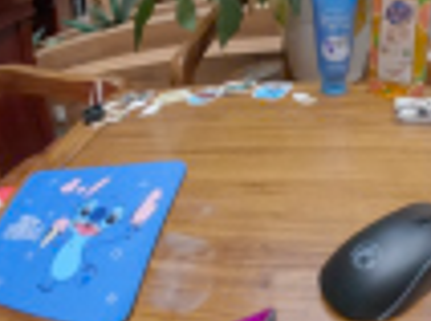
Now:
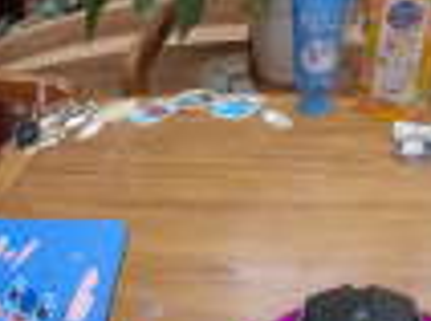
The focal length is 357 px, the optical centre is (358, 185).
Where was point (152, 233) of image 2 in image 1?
[206, 167]
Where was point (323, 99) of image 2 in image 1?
[340, 82]
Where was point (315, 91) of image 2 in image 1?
[333, 76]
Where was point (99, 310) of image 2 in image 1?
[159, 214]
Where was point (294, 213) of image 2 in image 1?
[313, 154]
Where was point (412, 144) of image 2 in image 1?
[408, 110]
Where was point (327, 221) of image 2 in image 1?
[337, 158]
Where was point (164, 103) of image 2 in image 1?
[213, 90]
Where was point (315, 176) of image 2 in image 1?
[330, 133]
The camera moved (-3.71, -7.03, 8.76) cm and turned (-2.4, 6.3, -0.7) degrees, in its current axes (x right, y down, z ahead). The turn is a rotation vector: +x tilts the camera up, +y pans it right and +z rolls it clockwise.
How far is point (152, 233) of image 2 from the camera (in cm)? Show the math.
Match in image 1: (206, 167)
Lens distortion: too large to triangulate
Estimated depth ~ 23.5 cm
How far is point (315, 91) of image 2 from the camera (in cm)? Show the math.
Match in image 1: (333, 76)
Lens distortion: too large to triangulate
Estimated depth ~ 38.6 cm
